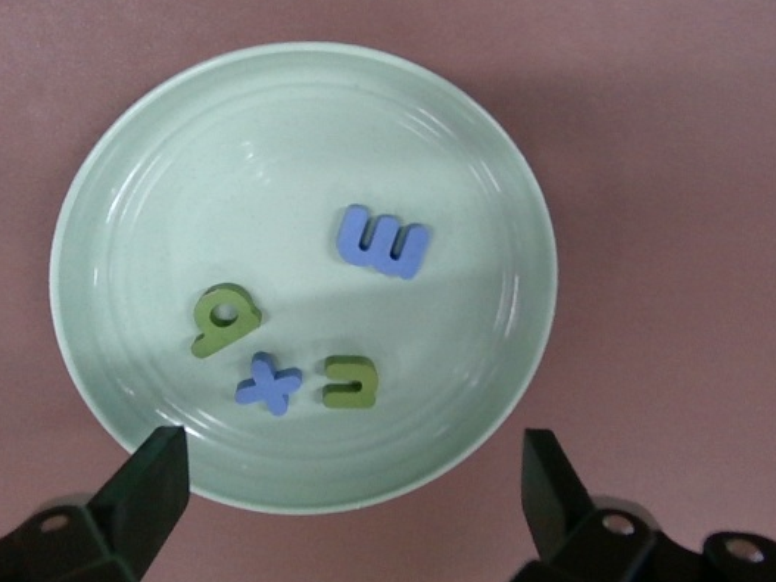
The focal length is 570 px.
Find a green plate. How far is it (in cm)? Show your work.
Pixel: (136, 195)
Edge pixels: (95, 146), (514, 407)
Size in the image = sqrt((514 - 95)^2 + (407 - 146)^2) = 494 px
True size: about 19.7 cm
Depth = focal length * true size / size in the image = 570 * 19.7 / 494 = 22.7 cm
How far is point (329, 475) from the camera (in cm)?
26.5
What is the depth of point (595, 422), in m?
0.300
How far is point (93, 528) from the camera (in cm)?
10.3
